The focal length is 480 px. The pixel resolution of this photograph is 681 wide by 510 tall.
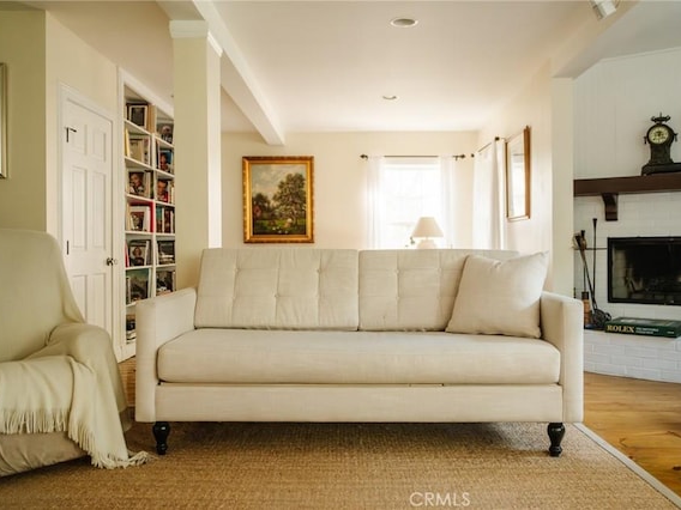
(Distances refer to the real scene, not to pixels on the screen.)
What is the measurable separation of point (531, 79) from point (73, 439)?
14.0 feet

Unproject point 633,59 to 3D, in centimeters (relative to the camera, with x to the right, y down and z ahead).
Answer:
(229, -153, 373)

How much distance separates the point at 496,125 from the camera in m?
5.37

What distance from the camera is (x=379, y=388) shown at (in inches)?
79.5

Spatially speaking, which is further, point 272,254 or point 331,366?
point 272,254

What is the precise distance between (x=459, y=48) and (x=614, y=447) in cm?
291

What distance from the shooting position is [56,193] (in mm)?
3191

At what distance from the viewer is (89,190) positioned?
3589 mm

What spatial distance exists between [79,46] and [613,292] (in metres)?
4.42

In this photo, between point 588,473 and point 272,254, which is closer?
point 588,473

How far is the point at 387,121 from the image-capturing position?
589 cm

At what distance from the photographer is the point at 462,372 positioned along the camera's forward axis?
2006mm

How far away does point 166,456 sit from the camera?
206 cm

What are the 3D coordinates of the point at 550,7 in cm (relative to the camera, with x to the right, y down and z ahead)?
(133, -157, 303)

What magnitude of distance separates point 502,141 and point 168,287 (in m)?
3.91

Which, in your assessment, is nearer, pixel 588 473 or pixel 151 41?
pixel 588 473

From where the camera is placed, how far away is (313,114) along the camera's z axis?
5568mm

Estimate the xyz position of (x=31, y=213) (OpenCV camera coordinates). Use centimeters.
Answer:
(-194, -26, 307)

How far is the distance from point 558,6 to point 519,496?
285cm

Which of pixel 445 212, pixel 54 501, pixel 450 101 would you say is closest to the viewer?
pixel 54 501

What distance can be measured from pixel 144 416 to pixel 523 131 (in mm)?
3843

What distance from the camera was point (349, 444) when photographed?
85.6 inches

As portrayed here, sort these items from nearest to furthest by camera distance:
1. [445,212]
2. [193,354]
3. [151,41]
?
[193,354]
[151,41]
[445,212]
